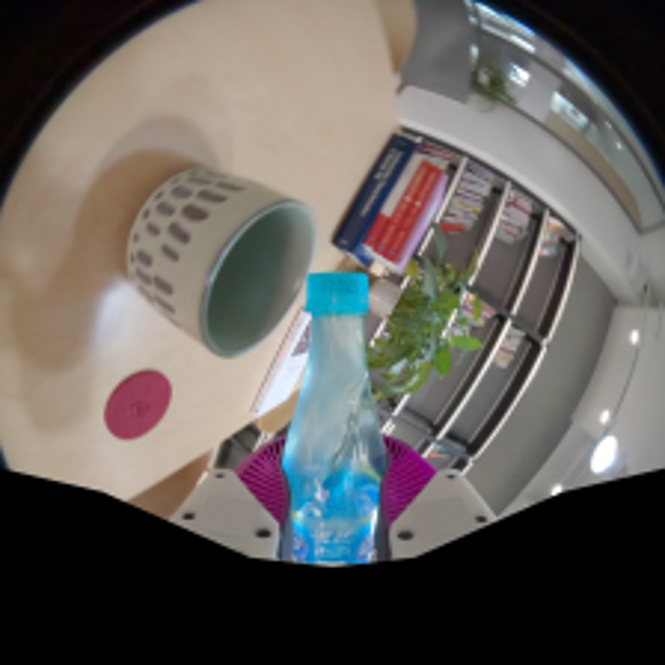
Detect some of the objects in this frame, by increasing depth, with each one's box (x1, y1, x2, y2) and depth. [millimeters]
- white ceramic cup: [128, 166, 315, 356]; 92 mm
- red round coaster: [104, 371, 172, 439]; 188 mm
- red book: [386, 163, 442, 261]; 372 mm
- red book: [374, 160, 428, 255]; 377 mm
- blue book: [332, 134, 419, 267]; 378 mm
- red book: [362, 151, 425, 255]; 405 mm
- green potted plant: [368, 226, 484, 401]; 539 mm
- white ceramic cup: [368, 279, 401, 318]; 654 mm
- gray bookshelf: [380, 131, 579, 472]; 1947 mm

